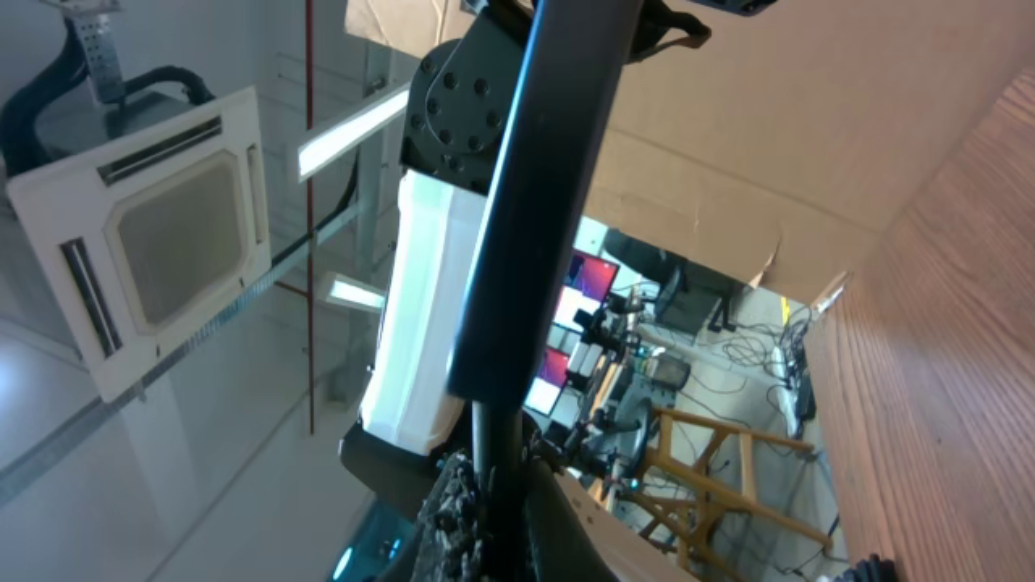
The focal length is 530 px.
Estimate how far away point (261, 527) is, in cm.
466.4
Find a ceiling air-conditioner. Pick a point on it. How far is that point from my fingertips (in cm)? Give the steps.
Where the fingertips would meet: at (511, 481), depth ≈ 9.5 cm
Ceiling air-conditioner: at (141, 212), depth ≈ 250.7 cm
Ahead = object depth - fingertip depth = 250.7 - 9.5 = 241.2 cm
Right of the fingertips ≈ -179.1 cm
Down from the fingertips ≈ -40.2 cm
Distance = sqrt(ahead^2 + right^2 + down^2) = sqrt(241.2^2 + (-179.1)^2 + (-40.2)^2) = 303.1 cm
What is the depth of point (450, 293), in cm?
28.2
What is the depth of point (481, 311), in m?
0.074
